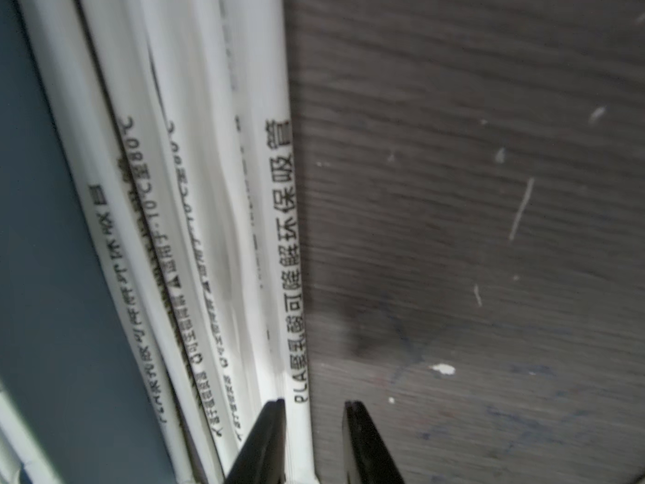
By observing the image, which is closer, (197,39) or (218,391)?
(197,39)

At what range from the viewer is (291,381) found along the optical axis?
0.112 m

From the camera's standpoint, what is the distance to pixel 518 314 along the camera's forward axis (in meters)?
0.095

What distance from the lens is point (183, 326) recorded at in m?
0.106

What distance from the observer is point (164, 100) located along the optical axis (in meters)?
0.075

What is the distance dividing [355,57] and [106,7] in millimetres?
56

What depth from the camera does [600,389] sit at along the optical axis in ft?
0.347

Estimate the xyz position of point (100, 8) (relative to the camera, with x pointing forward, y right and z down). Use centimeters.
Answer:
(6.8, -4.9, -4.8)

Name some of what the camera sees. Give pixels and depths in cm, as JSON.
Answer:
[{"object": "outermost straw", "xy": [291, 247], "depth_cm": 8.9}]

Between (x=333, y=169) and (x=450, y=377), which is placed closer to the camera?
(x=333, y=169)

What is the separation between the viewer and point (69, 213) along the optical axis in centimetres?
8.7

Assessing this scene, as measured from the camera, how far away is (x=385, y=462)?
0.239 ft

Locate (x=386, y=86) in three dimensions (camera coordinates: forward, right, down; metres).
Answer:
(0.071, 0.015, -0.033)

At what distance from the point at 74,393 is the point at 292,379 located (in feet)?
0.215

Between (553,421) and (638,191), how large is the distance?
8.3cm

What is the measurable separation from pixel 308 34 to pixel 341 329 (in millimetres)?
79

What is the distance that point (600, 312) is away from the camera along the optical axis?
9.2 centimetres
